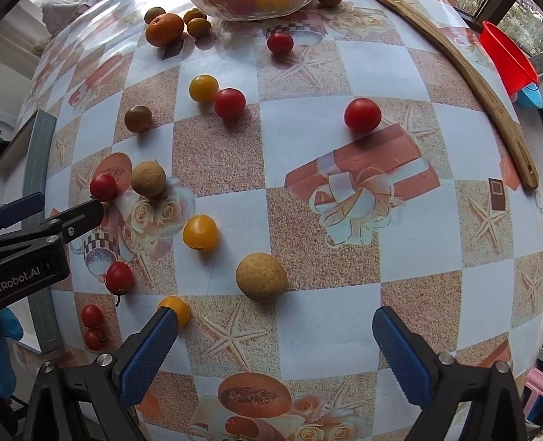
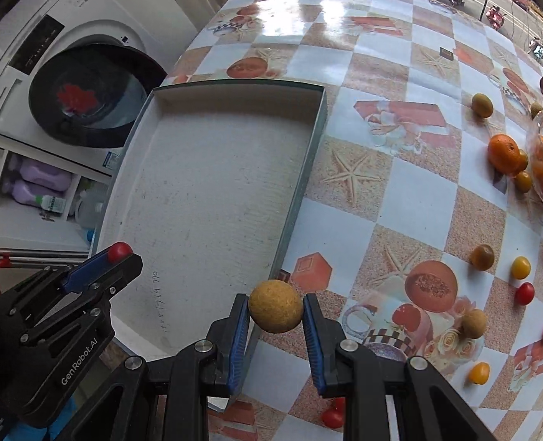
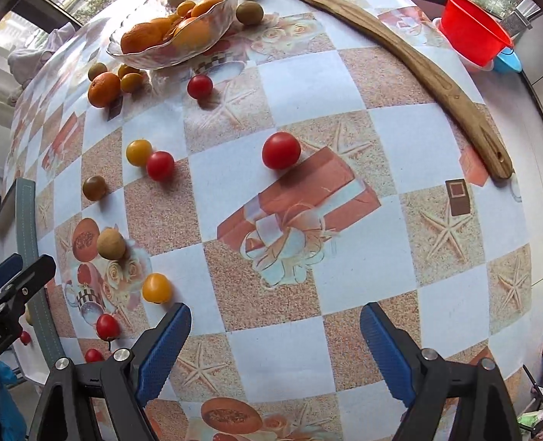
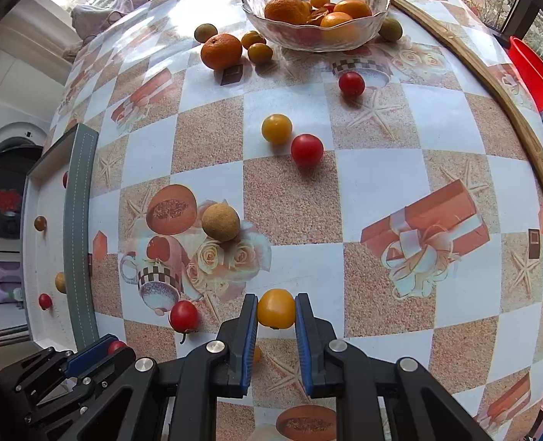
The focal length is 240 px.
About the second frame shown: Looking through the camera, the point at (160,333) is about 20.7 cm away.
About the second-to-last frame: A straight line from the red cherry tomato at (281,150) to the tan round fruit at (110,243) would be 13.8 cm long.
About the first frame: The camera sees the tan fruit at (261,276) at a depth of 11.6 cm.
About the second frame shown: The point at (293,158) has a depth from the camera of 20.3 cm.
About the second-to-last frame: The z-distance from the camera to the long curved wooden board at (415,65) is 12.9 cm.
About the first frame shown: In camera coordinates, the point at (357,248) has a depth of 13.4 cm.
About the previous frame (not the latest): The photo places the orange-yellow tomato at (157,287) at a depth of 14.1 cm.
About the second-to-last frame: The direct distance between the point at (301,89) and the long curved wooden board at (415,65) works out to 9.5 cm.
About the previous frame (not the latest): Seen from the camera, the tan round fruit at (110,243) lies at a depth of 14.7 cm.
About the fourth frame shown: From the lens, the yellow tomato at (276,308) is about 10.9 cm away.
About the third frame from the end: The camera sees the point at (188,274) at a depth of 20.8 cm.
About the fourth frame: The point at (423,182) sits 13.7 cm from the camera.
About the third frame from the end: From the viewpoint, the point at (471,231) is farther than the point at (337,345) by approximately 8.0 cm.
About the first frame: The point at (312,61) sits 15.0 cm from the camera.
